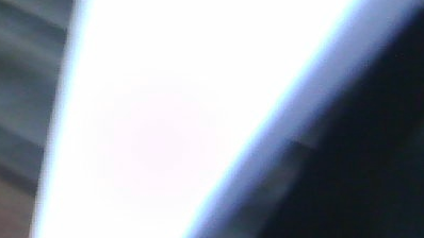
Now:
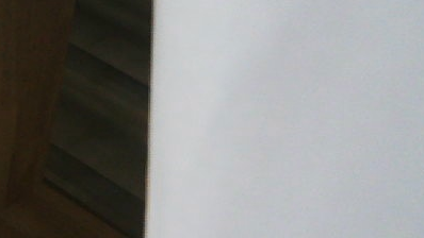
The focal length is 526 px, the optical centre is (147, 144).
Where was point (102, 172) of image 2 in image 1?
[1, 123]
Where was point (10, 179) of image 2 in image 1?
out of view
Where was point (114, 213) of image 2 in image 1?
[22, 168]
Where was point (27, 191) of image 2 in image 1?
out of view
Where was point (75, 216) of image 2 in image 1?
out of view
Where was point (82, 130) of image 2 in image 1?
out of view
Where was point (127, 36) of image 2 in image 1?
out of view
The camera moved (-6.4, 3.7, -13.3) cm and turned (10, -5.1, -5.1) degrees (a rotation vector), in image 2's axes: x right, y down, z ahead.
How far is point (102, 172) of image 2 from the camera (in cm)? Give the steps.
In image 1: (1, 123)
Lens distortion: small
With the camera's turn undone = (1, 123) rotated by (-10, 5.1, 5.1) degrees = (48, 204)
Disparity in x = 48 − 102 = -54 px
Pixels from centre = 48 − 147 = -99 px
Depth = (focal length × move right − pixels from centre × move ahead) ÷ disparity = (526 × (-6.4) − (-99) × (-13.3)) ÷ (-54) = (-3366.4 − 1316.7) ÷ (-54) = -4683.1 ÷ (-54) = 86.7 cm
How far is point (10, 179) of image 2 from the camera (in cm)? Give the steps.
In image 1: out of view, so can't triangulate
Depth ≈ 74.7 cm
